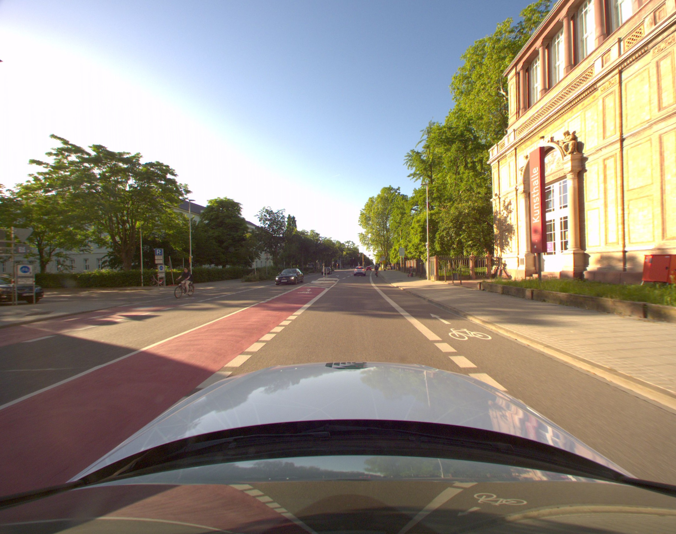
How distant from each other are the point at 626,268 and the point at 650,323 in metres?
7.77

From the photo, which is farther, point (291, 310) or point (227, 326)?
point (291, 310)

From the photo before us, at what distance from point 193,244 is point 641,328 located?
32.6 meters

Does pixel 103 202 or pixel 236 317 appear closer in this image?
pixel 236 317

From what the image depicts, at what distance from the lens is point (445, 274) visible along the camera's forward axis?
20.8m

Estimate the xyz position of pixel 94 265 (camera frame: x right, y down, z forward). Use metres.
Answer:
(-41.93, -0.01, 42.74)

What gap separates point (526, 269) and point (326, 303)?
1381cm

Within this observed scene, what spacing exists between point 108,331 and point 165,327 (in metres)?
1.30

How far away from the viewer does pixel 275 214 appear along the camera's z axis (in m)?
38.4

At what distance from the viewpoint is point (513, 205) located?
1825 centimetres

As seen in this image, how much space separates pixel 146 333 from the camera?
5.90 metres

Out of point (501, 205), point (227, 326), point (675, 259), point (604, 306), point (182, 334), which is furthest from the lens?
point (501, 205)

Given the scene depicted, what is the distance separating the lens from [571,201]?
42.3ft

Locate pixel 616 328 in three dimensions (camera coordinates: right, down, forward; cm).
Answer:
(553, 125, 511)

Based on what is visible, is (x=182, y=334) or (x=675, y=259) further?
(x=675, y=259)

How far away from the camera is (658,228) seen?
31.2ft

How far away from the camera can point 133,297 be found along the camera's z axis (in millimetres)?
16325

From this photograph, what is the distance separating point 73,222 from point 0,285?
1195 centimetres

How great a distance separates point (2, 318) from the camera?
9165 millimetres

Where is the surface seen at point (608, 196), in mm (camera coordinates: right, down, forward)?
(11983, -3058, 11392)

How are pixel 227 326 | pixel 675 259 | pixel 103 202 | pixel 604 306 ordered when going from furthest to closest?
1. pixel 103 202
2. pixel 675 259
3. pixel 604 306
4. pixel 227 326

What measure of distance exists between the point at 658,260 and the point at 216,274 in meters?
34.5

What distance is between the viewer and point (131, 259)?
2671 centimetres
